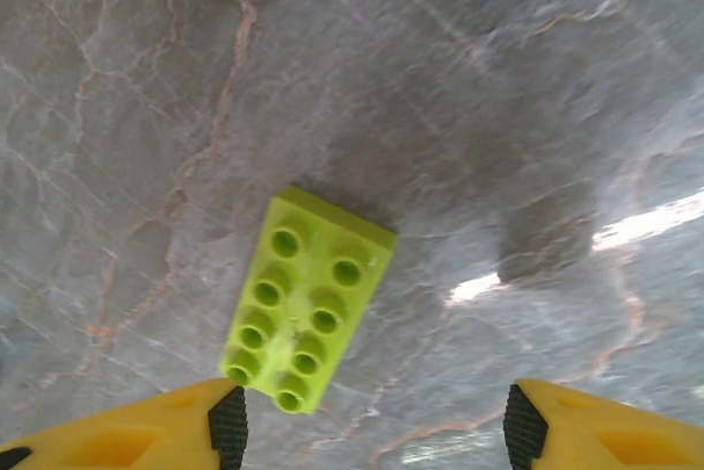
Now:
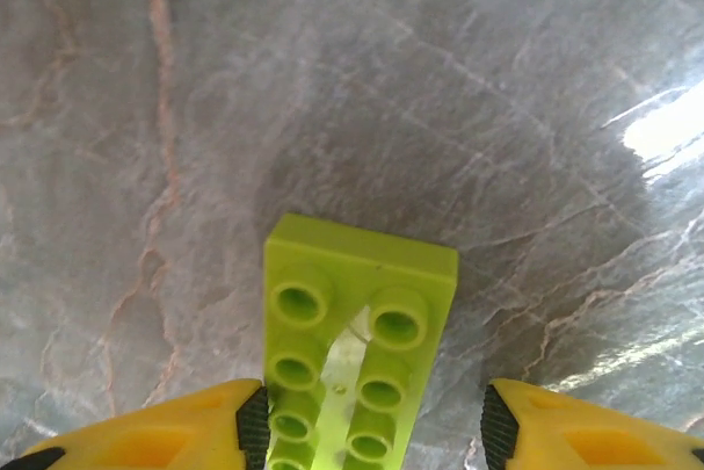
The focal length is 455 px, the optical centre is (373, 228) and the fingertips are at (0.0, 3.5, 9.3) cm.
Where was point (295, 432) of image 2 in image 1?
[254, 342]
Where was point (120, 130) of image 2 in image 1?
[188, 99]
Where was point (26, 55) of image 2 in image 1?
[139, 34]
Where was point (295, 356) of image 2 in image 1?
[270, 283]
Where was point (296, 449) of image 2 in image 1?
[250, 359]
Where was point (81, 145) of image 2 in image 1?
[155, 102]
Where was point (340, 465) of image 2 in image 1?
[278, 383]
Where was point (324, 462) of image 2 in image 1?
[267, 379]
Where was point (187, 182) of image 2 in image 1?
[224, 147]
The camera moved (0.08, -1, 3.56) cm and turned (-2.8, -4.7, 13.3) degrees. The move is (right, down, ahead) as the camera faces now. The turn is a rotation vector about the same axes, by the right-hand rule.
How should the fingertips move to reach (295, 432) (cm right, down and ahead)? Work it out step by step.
Same point in image 1: (254, 342)
Lens distortion: small
Without the rotation = (254, 342) rotated by (2.8, 4.7, -13.3) degrees = (320, 337)
Disparity in y = 337 - 432 = -95 px
Pixels from centre = 337 - 228 = 109 px
Depth = (focal length · move down - pixels from centre · move ahead) / disparity = (455 · (-1) - 109 · 3.56) / (-95) = (-455 - 388.04) / (-95) = -843.04 / (-95) = 8.9 cm
Right of the camera = (x - centre x) · depth / focal length = (295 - 373) · 8.9 / 455 = -1.5 cm
Down from the camera = (y - centre y) · depth / focal length = (432 - 228) · 8.9 / 455 = 4.0 cm
From the fingertips = (right, down, depth) - fingertips = (-1.5, 4.0, 8.9) - (0.0, 3.5, 9.3) = (-1.5, 0.5, -0.4) cm
If I closed now, would that point be between the fingertips? yes
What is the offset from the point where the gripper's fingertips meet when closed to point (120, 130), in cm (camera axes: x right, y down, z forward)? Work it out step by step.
Same point in image 1: (188, 99)
Lens distortion: small
Without the rotation = (188, 99) rotated by (2.8, 4.7, -13.3) degrees = (201, 121)
Disparity in x = 201 - 120 = 81 px
Pixels from centre = 201 - 373 = -172 px
Depth = (focal length · move right - pixels from centre · move ahead) / disparity = (455 · 0.08 - (-172) · 3.56) / 81 = (36.4 - (-612.32)) / 81 = 648.72 / 81 = 8.0 cm
Right of the camera = (x - centre x) · depth / focal length = (120 - 373) · 8.0 / 455 = -4.4 cm
Down from the camera = (y - centre y) · depth / focal length = (130 - 228) · 8.0 / 455 = -1.7 cm
From the fingertips = (right, down, depth) - fingertips = (-4.4, -1.7, 8.0) - (0.0, 3.5, 9.3) = (-4.4, -5.2, -1.3) cm
If I closed now, would that point be between the fingertips? no
